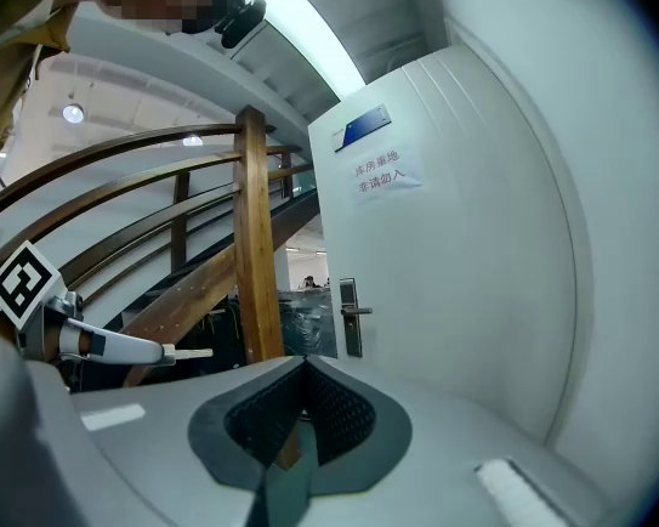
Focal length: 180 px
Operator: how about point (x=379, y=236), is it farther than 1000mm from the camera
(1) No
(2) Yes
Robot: (1) No
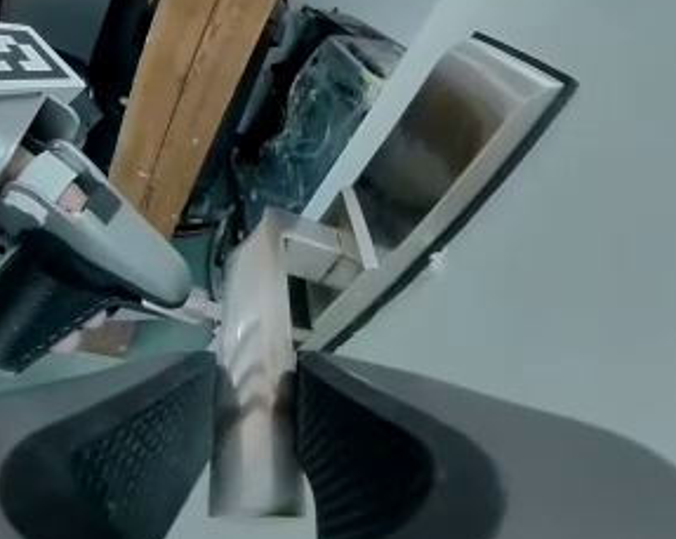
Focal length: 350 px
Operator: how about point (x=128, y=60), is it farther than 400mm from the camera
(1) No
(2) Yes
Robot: (2) Yes
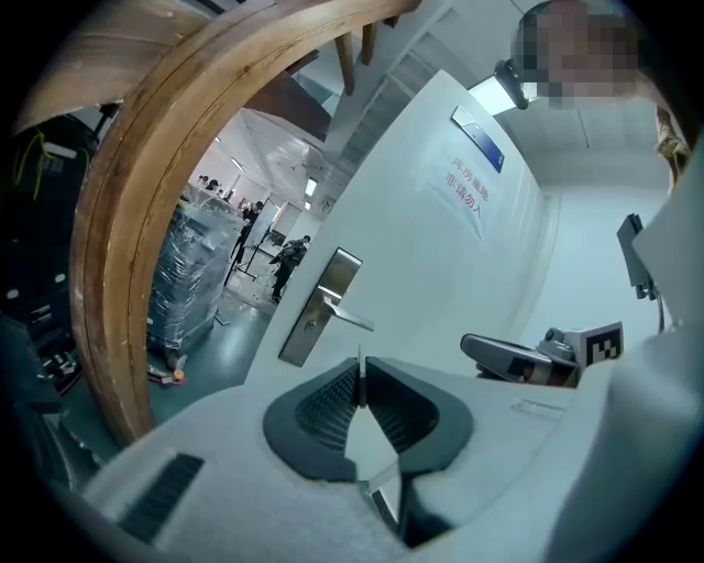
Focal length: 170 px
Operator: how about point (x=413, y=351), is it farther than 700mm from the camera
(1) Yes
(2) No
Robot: (2) No
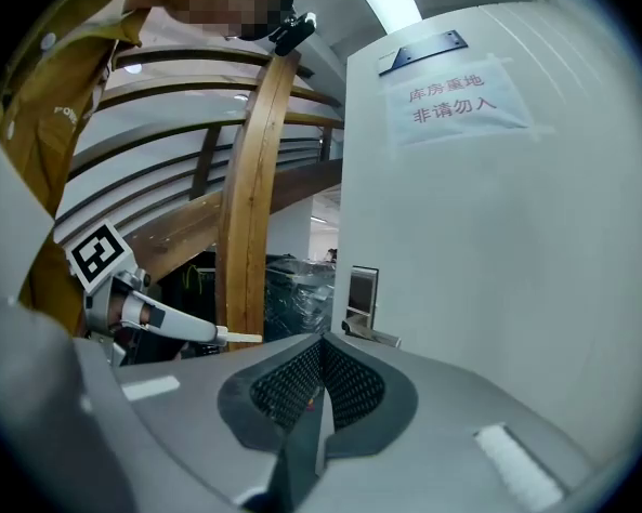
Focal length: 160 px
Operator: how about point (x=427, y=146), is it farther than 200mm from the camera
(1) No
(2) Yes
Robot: (2) Yes
